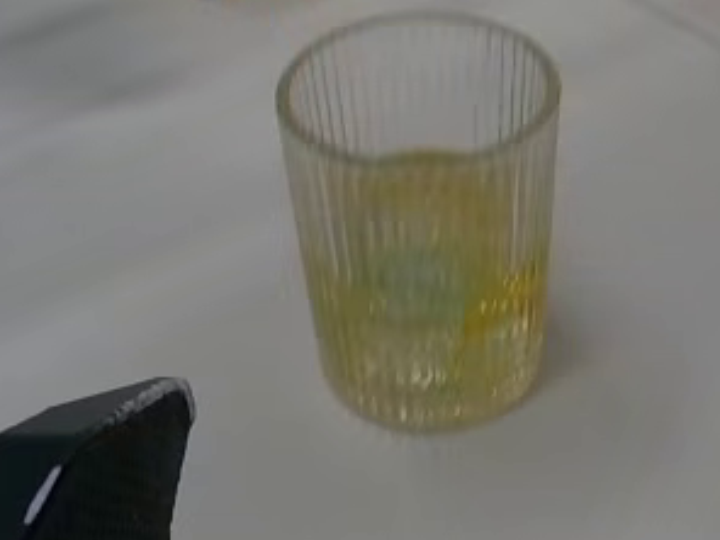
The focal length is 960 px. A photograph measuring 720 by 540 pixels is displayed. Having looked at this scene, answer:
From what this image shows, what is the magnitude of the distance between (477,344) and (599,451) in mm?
50

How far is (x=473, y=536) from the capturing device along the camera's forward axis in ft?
0.799

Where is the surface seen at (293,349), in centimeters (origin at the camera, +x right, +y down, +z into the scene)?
(-2.0, 2.5, 29.8)

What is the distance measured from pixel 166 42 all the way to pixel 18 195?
0.116 metres

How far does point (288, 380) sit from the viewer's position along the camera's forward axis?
28.9 centimetres

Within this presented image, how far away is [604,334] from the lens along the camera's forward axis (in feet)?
0.959

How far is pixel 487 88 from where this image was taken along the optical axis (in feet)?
0.826

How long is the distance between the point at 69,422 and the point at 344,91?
0.186 meters

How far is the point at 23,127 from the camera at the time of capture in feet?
1.294

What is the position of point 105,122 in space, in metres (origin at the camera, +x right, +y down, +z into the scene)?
(-0.101, -0.059, 0.394)

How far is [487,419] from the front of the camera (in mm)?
270

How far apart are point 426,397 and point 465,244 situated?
0.054 meters

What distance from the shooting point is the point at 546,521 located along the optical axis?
24.5 centimetres

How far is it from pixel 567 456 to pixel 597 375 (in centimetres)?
3.1

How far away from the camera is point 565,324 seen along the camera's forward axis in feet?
0.972

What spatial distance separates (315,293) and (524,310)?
56mm

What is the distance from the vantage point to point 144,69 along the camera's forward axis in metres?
0.424

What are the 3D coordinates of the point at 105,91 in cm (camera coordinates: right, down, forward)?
(-10.6, -7.4, 41.2)
